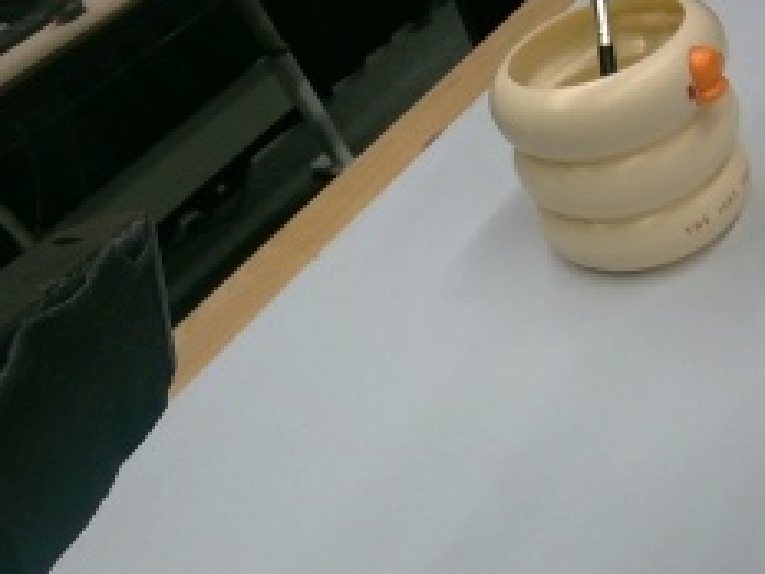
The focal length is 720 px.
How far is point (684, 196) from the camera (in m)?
0.307
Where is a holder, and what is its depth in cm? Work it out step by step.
Location: (624, 130)
Edge pixels: (516, 153), (736, 114)
Size in pixels = sqrt((736 - 516)^2 + (153 - 114)^2) = 223 px
Physical size ≈ 9.4 cm
Depth = focal length * physical size / size in pixels = 720 * 9.4 / 223 = 30.3 cm
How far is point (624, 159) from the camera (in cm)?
29.6
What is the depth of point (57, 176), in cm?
159.7
